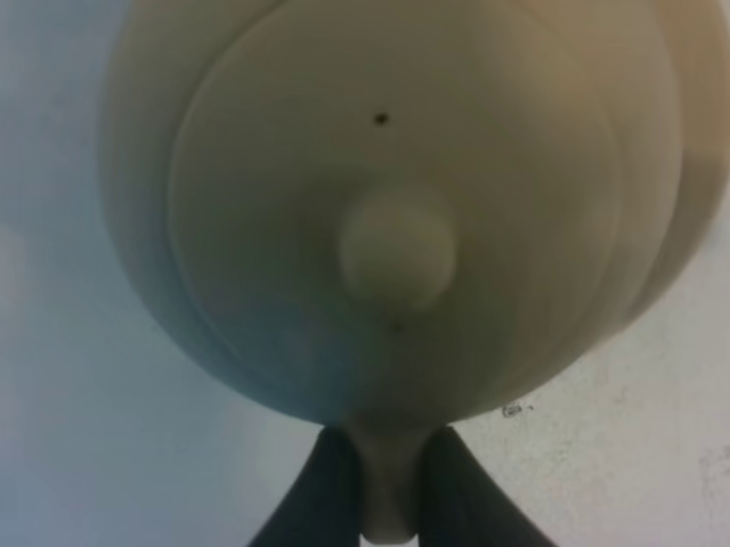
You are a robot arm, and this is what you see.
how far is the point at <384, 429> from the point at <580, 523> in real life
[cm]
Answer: It's about 10.3 cm.
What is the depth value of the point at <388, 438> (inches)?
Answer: Maybe 4.3 in.
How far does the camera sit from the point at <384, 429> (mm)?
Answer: Around 109 mm.
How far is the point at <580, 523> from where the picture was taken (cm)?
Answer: It's about 18.6 cm away.
